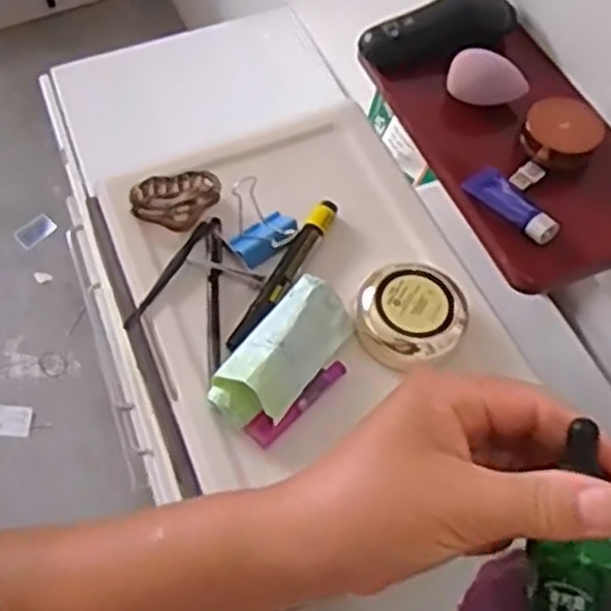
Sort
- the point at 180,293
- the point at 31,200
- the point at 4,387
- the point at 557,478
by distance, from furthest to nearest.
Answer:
the point at 31,200
the point at 4,387
the point at 180,293
the point at 557,478

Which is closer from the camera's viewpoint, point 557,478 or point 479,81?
point 557,478

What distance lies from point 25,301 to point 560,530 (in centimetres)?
148.9

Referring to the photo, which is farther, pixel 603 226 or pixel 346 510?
pixel 603 226

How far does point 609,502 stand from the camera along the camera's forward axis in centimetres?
29.2

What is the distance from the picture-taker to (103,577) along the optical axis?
0.323 meters

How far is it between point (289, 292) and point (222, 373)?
0.260 ft

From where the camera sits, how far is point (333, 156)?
630 millimetres

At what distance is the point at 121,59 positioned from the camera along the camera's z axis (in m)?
1.213

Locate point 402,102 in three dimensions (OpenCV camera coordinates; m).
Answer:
(0.078, -0.166, 0.648)

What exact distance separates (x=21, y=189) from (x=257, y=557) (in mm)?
1627

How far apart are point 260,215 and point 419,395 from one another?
0.293 metres

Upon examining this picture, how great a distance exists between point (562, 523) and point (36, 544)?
8.12 inches

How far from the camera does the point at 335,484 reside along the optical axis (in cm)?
32.1

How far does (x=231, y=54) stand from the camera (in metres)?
1.261

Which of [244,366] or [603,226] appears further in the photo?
[603,226]

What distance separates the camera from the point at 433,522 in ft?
0.993

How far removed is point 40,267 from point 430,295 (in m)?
1.284

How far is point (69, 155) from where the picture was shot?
1094mm

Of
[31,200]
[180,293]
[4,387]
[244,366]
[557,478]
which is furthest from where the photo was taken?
[31,200]

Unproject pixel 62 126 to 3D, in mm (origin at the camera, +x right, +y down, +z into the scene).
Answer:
(-361, -266, 1121)

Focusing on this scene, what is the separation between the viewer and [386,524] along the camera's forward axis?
30.6 centimetres

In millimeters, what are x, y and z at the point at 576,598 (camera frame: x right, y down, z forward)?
(90, 98, 305)
